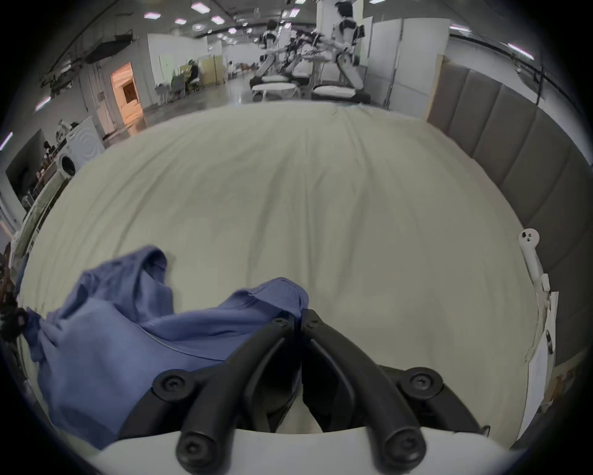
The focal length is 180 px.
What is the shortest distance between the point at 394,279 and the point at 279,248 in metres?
0.113

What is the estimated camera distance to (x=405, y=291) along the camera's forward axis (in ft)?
0.460

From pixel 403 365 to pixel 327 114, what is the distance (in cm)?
56.7

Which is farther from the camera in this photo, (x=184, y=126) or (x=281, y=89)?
(x=281, y=89)

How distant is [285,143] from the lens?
28.8cm

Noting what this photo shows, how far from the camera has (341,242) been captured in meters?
0.169

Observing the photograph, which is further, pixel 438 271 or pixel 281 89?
pixel 281 89

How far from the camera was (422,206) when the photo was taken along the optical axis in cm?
20.7

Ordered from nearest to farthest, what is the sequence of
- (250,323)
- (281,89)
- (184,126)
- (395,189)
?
(250,323), (395,189), (184,126), (281,89)

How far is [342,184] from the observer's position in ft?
0.726

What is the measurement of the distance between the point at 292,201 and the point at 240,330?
0.144 metres

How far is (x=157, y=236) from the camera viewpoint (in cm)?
16.7

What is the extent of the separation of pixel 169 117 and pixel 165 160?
4.100 m

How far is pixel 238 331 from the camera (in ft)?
0.350

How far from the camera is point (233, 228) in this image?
17.5cm

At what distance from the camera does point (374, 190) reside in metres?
0.218

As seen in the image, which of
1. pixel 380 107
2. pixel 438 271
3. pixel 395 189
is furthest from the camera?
pixel 380 107

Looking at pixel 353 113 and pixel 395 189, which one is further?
pixel 353 113

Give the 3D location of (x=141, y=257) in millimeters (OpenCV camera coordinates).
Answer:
(-145, 19, 122)

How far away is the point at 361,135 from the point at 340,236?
298 mm

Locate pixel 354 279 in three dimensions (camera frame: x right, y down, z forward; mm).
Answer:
(51, 37, 148)

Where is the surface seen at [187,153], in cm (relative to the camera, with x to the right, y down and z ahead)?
(-21.7, -16.7, 28.1)

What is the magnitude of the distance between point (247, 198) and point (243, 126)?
0.278 m
